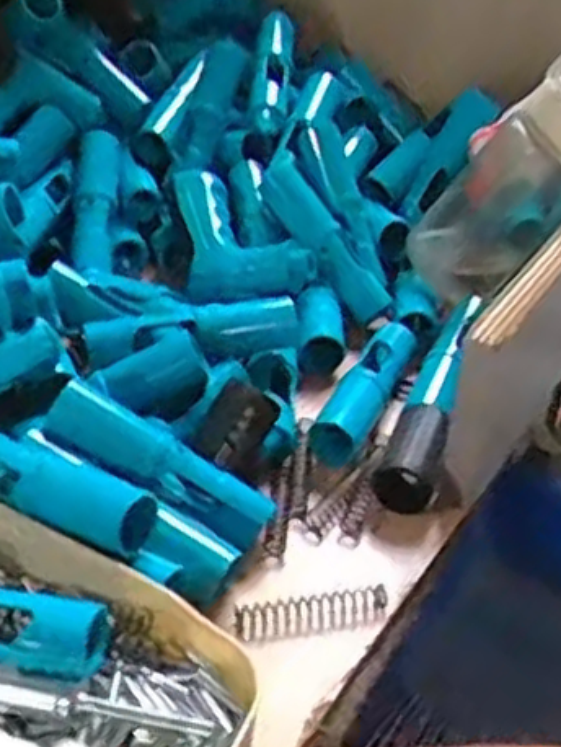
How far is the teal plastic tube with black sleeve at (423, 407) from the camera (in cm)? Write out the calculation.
Edge pixels: (481, 301), (386, 510)
Real span ≈ 13.7 cm
Apparent span = √((481 - 386)² + (510 - 301)²) = 230 px
Focal length ≈ 1030 px
Depth = focal length · real span / apparent span = 1030 · 13.7 / 230 = 61.4 cm
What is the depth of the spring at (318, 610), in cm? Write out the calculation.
Edge pixels: (229, 627), (388, 602)
Real span ≈ 7.9 cm
Apparent span = √((388 - 229)² + (627 - 602)²) = 161 px
Depth = focal length · real span / apparent span = 1030 · 7.9 / 161 = 50.5 cm
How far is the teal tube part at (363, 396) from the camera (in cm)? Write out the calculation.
Edge pixels: (406, 326), (321, 464)
Real span ≈ 9.8 cm
Apparent span = √((406 - 321)² + (464 - 326)²) = 162 px
Depth = focal length · real span / apparent span = 1030 · 9.8 / 162 = 62.3 cm
